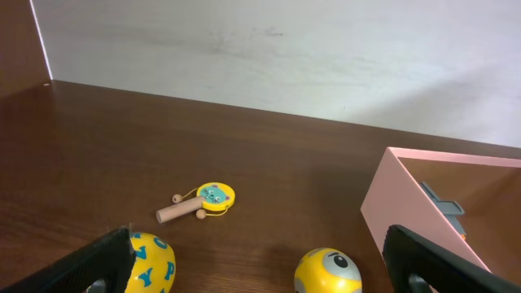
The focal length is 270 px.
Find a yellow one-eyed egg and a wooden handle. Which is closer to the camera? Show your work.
Yellow one-eyed egg: pixel (326, 273), depth: about 21.6 cm
Wooden handle: pixel (177, 210), depth: about 30.7 cm
Depths: 21.6 < 30.7
Closer to the camera: yellow one-eyed egg
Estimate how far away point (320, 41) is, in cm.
53.9
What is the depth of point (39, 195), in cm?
32.0
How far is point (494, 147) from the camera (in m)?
0.60
